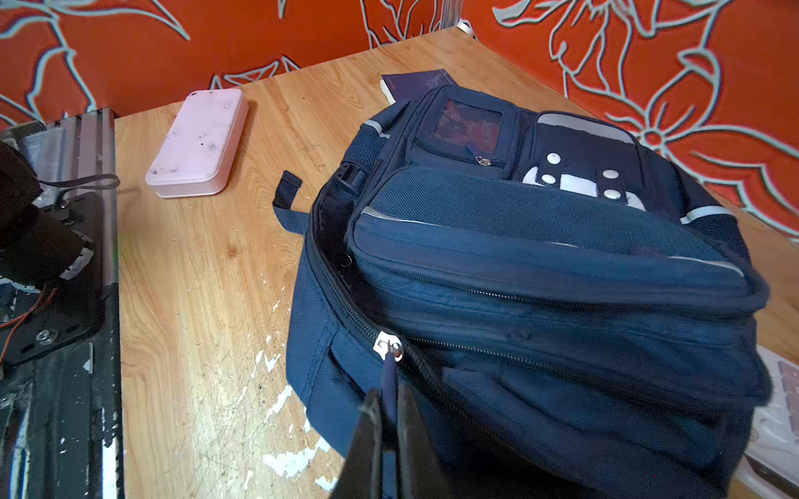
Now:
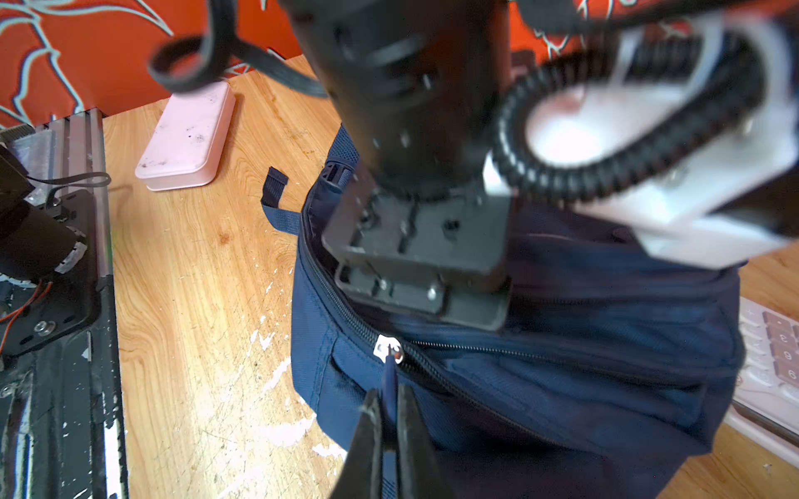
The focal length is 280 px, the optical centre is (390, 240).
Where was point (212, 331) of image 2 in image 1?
[216, 348]
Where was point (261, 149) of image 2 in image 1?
[272, 159]
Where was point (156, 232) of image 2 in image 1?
[164, 241]
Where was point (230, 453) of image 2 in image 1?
[231, 481]
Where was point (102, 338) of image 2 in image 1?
[104, 350]
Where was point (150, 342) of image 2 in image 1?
[153, 357]
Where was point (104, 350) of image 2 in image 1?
[106, 363]
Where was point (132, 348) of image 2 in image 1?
[134, 362]
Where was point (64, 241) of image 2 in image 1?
[71, 246]
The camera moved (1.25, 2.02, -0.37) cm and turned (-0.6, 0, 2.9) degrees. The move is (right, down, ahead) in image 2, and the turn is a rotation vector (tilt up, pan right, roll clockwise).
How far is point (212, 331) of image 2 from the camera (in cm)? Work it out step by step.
In image 1: (216, 348)
Lens distortion: small
Without the rotation = (216, 348) rotated by (0.6, 0, -2.9) degrees = (222, 353)
Parallax in y = 353 − 331 = 22 px
Pixels from centre = 353 − 240 = 113 px
Depth = (focal length × move down − pixels from centre × move ahead) / parallax = (280 × 2.02 − 113 × (-0.37)) / 22 = (565.6 − (-41.81)) / 22 = 607.41 / 22 = 27.6 cm
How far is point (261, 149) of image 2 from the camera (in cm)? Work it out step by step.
In image 1: (272, 159)
Lens distortion: small
Without the rotation = (272, 159) rotated by (0.6, 0, -2.9) degrees = (268, 162)
Parallax in y = 162 − 149 = 13 px
Pixels from centre = 162 − 240 = -78 px
Depth = (focal length × move down − pixels from centre × move ahead) / parallax = (280 × 2.02 − (-78) × (-0.37)) / 13 = (565.6 − 28.86) / 13 = 536.74 / 13 = 41.3 cm
